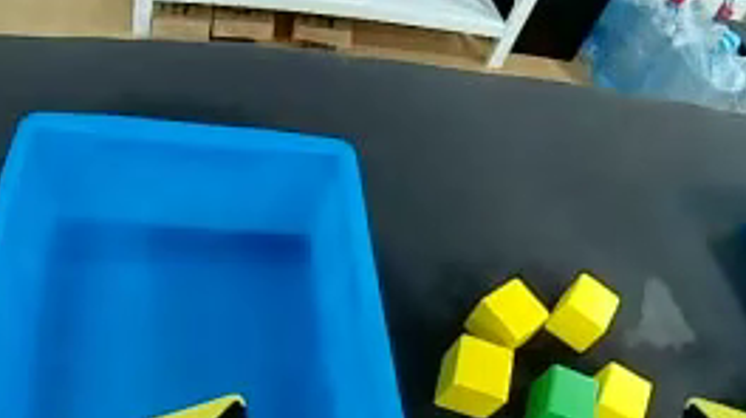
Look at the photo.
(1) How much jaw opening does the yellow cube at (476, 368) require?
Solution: 3.7 centimetres
